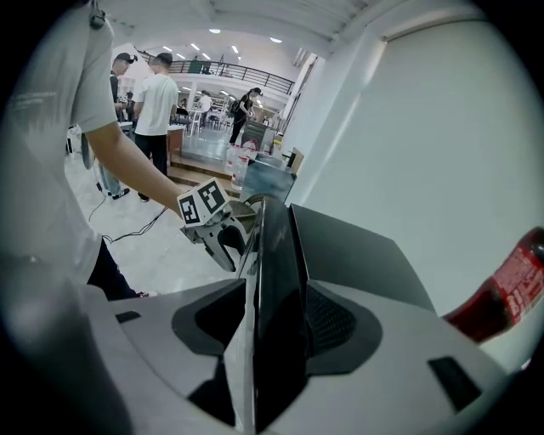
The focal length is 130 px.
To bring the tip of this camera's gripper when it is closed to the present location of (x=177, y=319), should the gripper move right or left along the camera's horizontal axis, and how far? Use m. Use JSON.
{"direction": "left", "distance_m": 0.043}

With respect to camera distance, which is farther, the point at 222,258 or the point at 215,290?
the point at 222,258

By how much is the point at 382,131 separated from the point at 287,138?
2.285 meters

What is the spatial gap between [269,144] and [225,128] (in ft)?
10.172

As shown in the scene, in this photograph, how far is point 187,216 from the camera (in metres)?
0.223

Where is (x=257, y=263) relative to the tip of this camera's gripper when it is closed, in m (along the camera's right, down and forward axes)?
(-0.009, -0.010, 0.009)

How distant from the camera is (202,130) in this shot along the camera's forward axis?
3698 mm

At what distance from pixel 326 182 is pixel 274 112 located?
5714 mm

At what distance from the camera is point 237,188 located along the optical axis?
2.023 meters

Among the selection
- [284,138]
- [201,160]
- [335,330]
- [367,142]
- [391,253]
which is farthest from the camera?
[284,138]

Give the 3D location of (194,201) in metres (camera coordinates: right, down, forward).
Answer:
(-0.146, -0.029, 0.208)

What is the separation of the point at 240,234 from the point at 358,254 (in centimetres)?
26.2

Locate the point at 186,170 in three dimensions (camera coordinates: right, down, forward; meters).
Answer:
(-1.587, -0.851, 1.952)

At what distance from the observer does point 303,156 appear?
1.264 m

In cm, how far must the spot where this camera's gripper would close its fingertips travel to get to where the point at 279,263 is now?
1.9

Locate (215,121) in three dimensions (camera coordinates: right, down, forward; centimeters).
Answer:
(-242.0, -387.9, 419.8)

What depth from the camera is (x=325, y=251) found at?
0.521 ft

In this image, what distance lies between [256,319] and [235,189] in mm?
2101

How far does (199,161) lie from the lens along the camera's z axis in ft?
7.092

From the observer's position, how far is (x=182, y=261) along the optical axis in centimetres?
99.1

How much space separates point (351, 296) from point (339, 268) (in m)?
0.082

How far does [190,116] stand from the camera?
2.734m

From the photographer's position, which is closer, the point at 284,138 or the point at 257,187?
the point at 257,187

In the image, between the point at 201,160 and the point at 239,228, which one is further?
the point at 201,160

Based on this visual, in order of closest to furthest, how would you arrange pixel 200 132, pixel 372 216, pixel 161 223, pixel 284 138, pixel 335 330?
pixel 335 330 < pixel 372 216 < pixel 161 223 < pixel 284 138 < pixel 200 132

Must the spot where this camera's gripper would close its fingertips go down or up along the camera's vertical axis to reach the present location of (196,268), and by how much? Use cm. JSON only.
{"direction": "down", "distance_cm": 40.2}

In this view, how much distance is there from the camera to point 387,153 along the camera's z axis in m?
0.567
